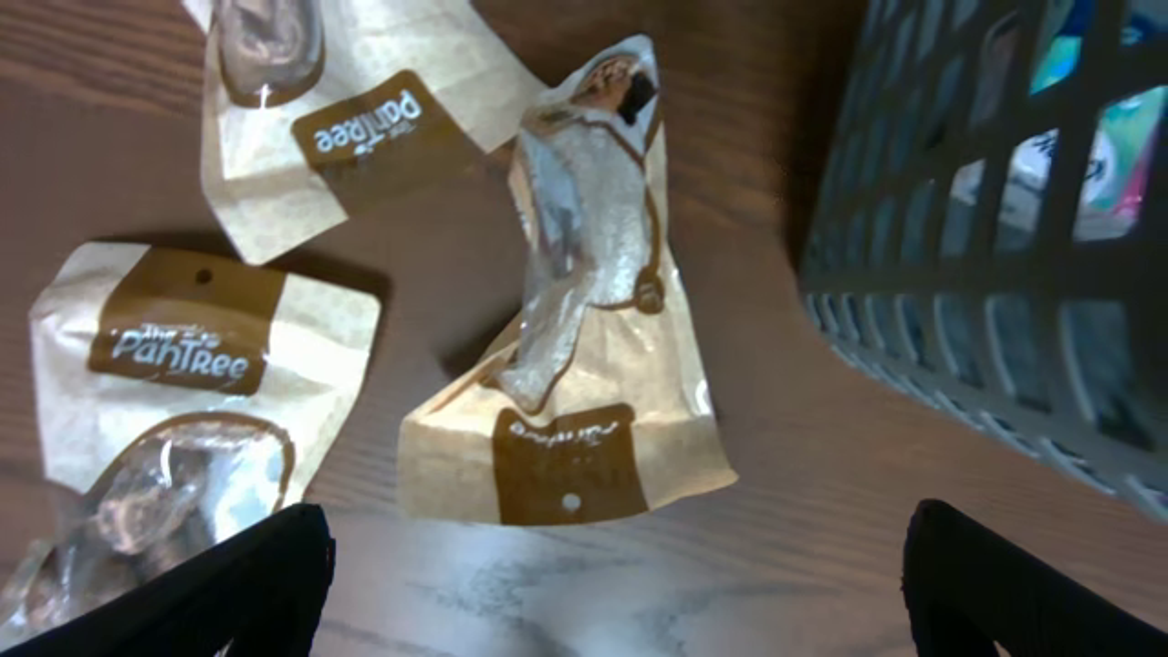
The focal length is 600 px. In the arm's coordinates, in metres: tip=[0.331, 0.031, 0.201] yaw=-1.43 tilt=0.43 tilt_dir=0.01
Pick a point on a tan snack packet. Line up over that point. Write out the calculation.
Tan snack packet: at (566, 438)
Going straight down, the gripper lands at: (563, 392)
Gap right in the image ≈ 0.003 m
Gap up in the image ≈ -0.024 m
Image right, in the arm's axes = (cos(yaw), sin(yaw)) = (cos(-1.43), sin(-1.43)) = (0.140, -0.990)
Image up, in the arm's axes = (-sin(yaw), cos(yaw)) = (0.990, 0.140)
Move = gap right × image right + gap up × image up = 0.003 × (0.140, -0.990) + (-0.024) × (0.990, 0.140) = (-0.023, -0.006) m
New position = tip + move = (0.331, 0.031) + (-0.023, -0.006) = (0.308, 0.025) m
Distance to move = √((-0.023)² + (-0.006)²) = 0.024 m
Already lined up (within 0.02 m)? 0.024 ≥ 0.02, so no
